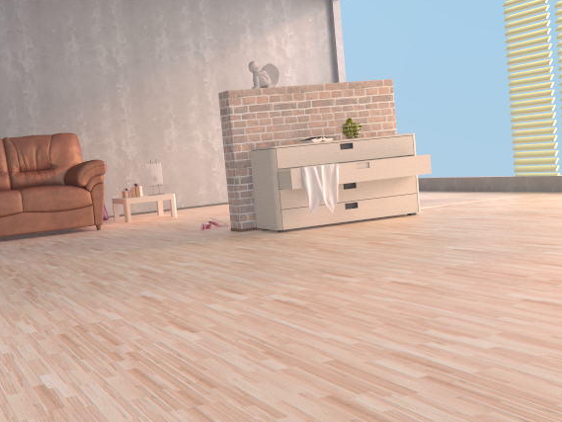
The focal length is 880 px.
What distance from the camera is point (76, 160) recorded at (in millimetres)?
8645

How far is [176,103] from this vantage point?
10.1m

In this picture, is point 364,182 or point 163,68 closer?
point 364,182

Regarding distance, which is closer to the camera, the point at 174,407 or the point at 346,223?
the point at 174,407

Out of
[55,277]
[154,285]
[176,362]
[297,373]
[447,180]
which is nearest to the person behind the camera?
[297,373]

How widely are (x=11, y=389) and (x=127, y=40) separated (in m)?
7.96

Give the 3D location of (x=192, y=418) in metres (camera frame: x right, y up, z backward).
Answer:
(-0.20, -0.47, -1.97)

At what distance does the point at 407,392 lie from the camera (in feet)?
6.73

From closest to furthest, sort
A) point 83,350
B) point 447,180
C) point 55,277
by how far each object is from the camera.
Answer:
1. point 83,350
2. point 55,277
3. point 447,180

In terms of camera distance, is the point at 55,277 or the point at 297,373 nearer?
the point at 297,373

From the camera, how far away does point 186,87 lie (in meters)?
10.2

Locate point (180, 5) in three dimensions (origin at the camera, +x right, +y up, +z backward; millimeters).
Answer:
(-1168, 2374, -10121)

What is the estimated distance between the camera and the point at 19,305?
386cm

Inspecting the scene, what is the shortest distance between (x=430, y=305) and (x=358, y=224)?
3241 mm

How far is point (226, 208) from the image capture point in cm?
967

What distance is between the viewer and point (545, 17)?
763cm

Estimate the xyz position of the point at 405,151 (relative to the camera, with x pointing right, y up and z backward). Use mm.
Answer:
(918, 438, -6613)

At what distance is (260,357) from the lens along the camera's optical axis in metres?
2.51

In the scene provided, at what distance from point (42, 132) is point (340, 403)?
809 cm

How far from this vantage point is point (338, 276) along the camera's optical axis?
12.9 ft

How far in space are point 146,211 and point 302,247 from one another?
16.8 feet

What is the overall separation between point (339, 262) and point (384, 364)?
208 cm

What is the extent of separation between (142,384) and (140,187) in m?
6.82
